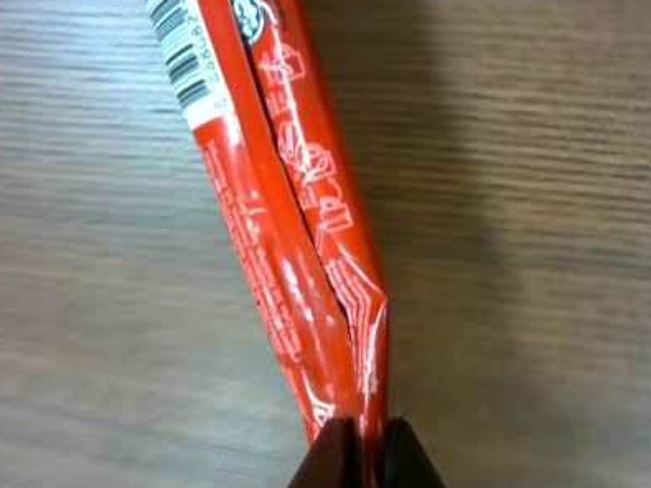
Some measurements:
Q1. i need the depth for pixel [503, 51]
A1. Somewhere near 0.095 meters.

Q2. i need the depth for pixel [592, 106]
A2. Somewhere near 0.092 meters.

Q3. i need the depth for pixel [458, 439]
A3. Somewhere near 0.116 meters.

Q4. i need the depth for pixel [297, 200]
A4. Somewhere near 0.091 meters.

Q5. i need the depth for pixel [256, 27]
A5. Somewhere near 0.088 meters.

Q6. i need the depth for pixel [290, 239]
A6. Somewhere near 0.092 meters.

